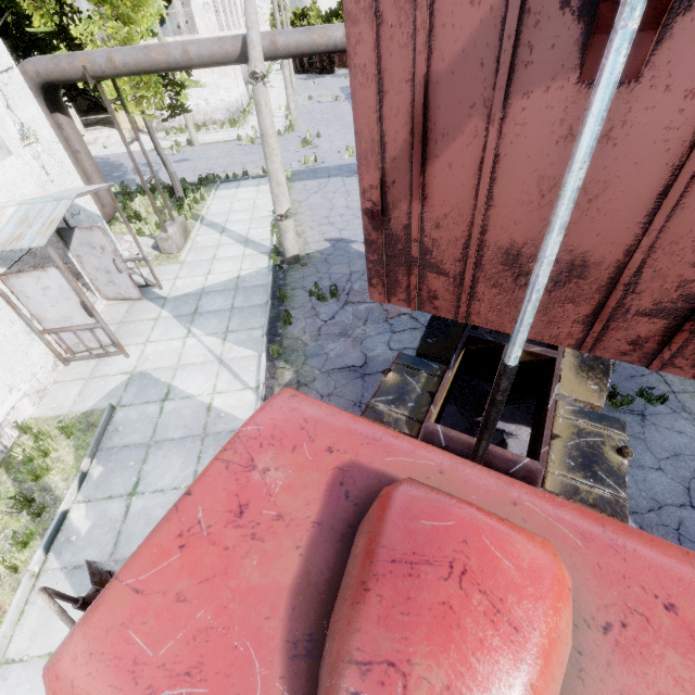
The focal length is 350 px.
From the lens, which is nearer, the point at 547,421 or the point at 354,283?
the point at 547,421

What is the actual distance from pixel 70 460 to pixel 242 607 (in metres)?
6.88

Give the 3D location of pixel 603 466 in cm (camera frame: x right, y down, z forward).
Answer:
(297, 138, 403)

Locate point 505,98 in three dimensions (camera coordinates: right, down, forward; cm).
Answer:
(95, -150, 210)

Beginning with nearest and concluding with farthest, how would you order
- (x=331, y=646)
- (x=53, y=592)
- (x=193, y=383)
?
(x=331, y=646), (x=53, y=592), (x=193, y=383)

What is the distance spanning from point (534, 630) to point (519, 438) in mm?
5495

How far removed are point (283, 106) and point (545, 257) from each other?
122 feet

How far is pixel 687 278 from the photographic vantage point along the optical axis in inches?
90.4

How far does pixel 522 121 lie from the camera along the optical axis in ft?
7.00

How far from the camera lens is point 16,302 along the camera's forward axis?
23.9 feet

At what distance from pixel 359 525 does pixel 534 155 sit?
2412 mm

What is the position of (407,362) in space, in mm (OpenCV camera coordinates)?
(948, 231, 5465)

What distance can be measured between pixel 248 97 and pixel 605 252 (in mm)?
41204

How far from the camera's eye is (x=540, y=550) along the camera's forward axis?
127 centimetres

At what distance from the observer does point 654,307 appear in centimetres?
252

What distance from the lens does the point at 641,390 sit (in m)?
6.24

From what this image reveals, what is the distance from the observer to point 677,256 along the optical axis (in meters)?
2.24

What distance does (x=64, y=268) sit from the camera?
262 inches

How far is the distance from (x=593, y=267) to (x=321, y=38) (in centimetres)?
992

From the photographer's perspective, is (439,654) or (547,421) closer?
(439,654)

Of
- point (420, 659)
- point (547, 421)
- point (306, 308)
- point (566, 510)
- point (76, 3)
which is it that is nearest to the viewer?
point (420, 659)

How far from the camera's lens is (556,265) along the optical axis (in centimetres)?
264

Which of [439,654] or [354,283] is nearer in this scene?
[439,654]
